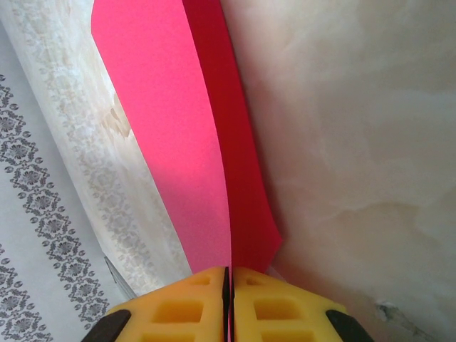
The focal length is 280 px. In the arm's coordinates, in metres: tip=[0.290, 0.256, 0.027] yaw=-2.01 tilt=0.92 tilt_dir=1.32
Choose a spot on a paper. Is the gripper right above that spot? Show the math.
Paper: pixel (181, 95)
Where the gripper would land: (265, 255)
Offset right in the picture ≈ -0.043 m
Offset up in the picture ≈ 0.048 m
Picture right, in the arm's axes = (cos(yaw), sin(yaw)) = (cos(-2.01), sin(-2.01)) = (-0.425, -0.905)
Picture up, in the arm's axes = (-sin(yaw), cos(yaw)) = (0.905, -0.425)
Move = offset right × picture right + offset up × picture up = -0.043 × (-0.425, -0.905) + 0.048 × (0.905, -0.425) = (0.062, 0.019) m
Target = tip + move = (0.290, 0.256) + (0.062, 0.019) = (0.352, 0.275) m
Length of the move = √(0.062² + 0.019²) = 0.065 m
Lined up (within 0.02 m)? 0.065 ≥ 0.02, so no
